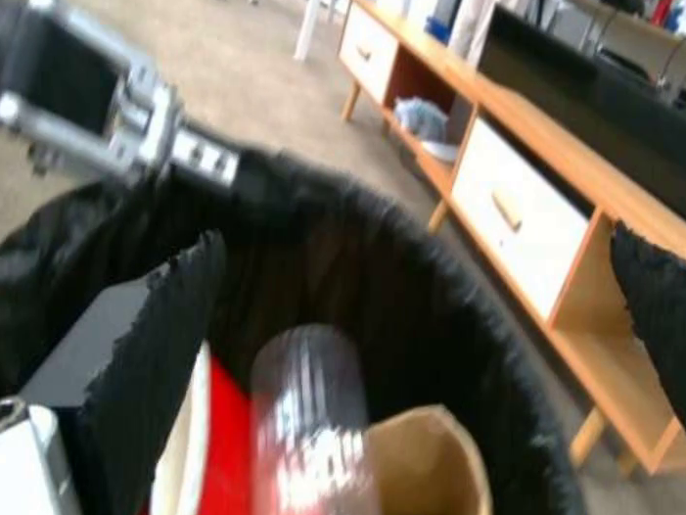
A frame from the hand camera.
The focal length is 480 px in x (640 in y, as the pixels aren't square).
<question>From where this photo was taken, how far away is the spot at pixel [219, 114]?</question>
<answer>roughly 1598 millimetres</answer>
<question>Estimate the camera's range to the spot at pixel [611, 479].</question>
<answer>roughly 967 millimetres</answer>
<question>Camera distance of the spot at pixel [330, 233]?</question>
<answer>roughly 250 millimetres</answer>
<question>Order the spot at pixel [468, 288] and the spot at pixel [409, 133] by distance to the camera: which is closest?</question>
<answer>the spot at pixel [468, 288]</answer>
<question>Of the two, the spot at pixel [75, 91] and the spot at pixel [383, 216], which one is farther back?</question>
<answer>the spot at pixel [383, 216]</answer>
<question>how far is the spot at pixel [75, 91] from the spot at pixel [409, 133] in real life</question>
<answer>roughly 1467 millimetres</answer>
